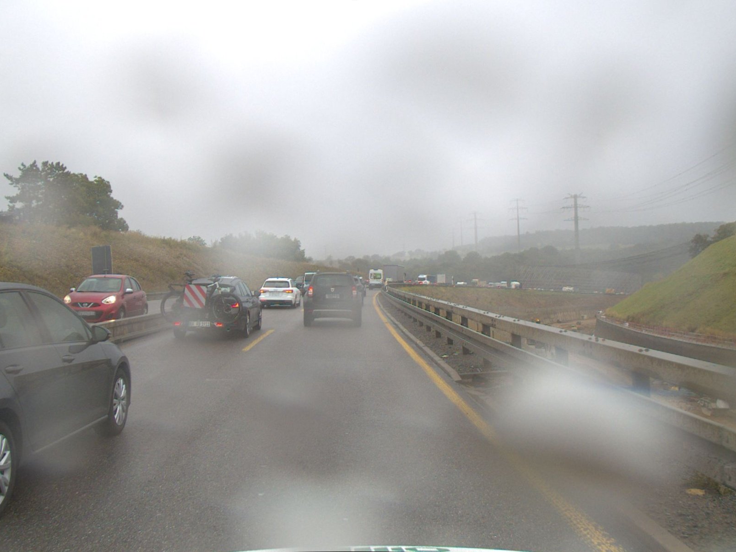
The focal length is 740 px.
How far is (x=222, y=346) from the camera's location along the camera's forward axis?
16469mm

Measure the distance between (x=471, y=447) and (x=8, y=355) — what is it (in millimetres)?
3968

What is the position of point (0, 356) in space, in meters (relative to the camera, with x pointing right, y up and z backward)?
(-2.35, -0.49, -4.71)

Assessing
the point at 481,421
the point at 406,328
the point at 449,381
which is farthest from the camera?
the point at 406,328

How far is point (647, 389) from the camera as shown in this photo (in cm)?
576

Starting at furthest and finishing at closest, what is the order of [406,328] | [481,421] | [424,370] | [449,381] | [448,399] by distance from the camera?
[406,328] → [424,370] → [449,381] → [448,399] → [481,421]

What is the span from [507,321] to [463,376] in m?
1.59

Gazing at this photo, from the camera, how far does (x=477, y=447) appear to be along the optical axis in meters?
6.68

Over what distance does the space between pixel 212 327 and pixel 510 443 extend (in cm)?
1074

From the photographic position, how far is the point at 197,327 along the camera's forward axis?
647 inches

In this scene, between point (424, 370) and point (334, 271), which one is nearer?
point (424, 370)

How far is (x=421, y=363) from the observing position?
43.6 feet

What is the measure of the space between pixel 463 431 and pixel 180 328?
1036cm

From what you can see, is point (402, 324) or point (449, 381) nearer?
point (449, 381)

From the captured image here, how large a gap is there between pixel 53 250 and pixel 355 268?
144 feet

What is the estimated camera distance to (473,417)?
8.09 meters

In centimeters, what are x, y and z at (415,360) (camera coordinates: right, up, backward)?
(86, -148, -1365)

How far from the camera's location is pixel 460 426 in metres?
7.74

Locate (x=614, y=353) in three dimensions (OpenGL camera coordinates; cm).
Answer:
(206, -61, -625)

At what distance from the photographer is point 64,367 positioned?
5.52 metres

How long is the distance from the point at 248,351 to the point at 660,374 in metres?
12.2

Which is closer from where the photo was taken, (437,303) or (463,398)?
(463,398)

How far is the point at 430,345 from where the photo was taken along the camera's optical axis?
51.6ft
